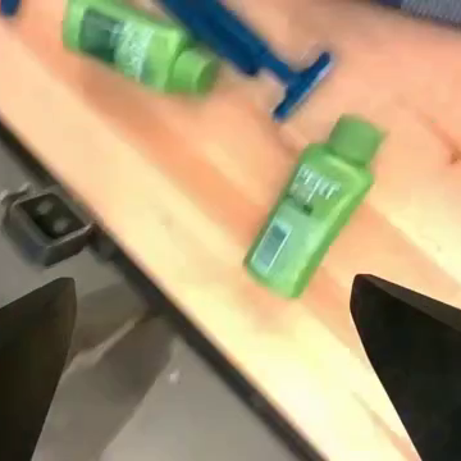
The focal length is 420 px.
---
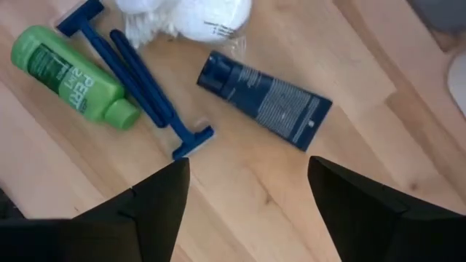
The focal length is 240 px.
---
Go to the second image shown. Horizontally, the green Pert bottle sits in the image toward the left.
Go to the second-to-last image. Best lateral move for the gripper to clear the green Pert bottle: left.
